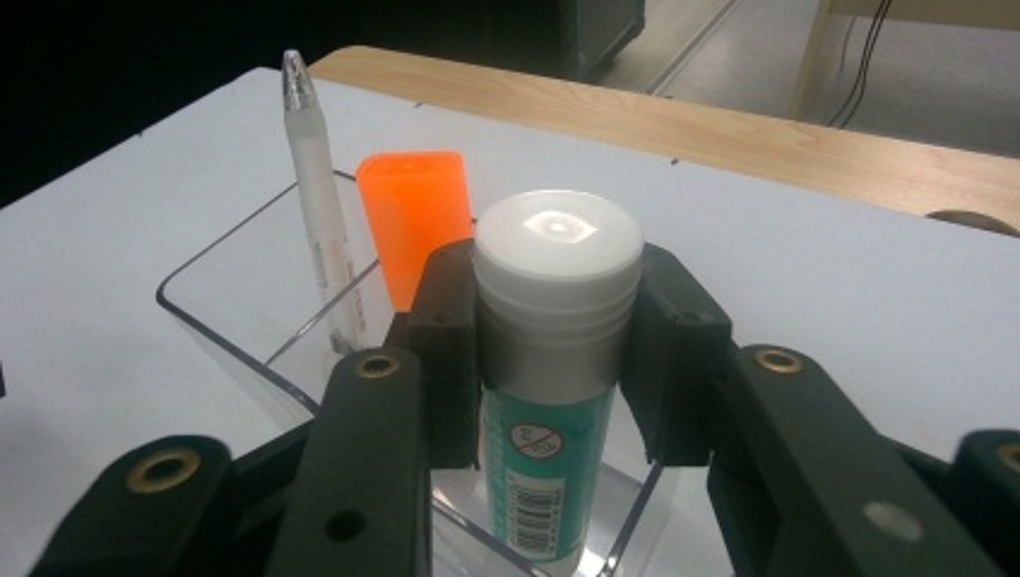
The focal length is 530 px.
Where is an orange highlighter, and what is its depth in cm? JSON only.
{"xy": [412, 186], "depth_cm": 11.6}
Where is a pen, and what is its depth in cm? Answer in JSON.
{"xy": [301, 114], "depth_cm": 14.8}
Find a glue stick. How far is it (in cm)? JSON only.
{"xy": [547, 354], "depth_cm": 8.7}
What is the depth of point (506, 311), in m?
0.09
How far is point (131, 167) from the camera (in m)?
0.39
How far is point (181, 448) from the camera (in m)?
0.06
